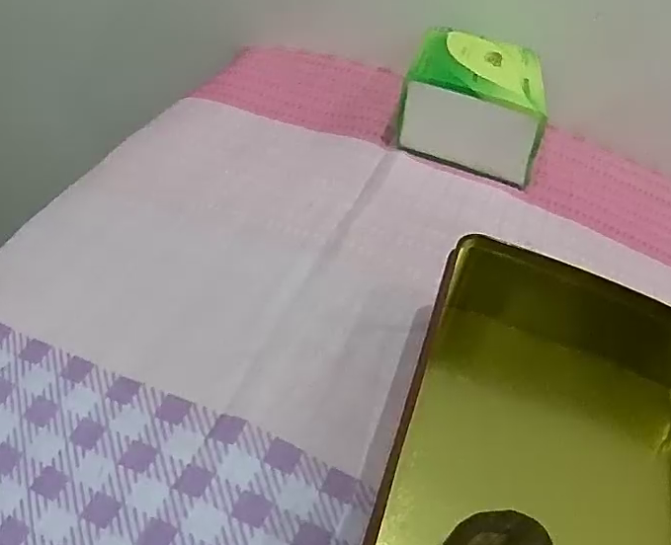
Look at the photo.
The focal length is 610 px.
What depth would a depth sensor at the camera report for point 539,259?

0.276 m.

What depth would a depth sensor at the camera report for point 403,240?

0.346 m.

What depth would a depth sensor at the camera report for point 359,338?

0.284 m.

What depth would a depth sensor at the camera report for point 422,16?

0.486 m.

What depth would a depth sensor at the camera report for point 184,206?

0.344 m.

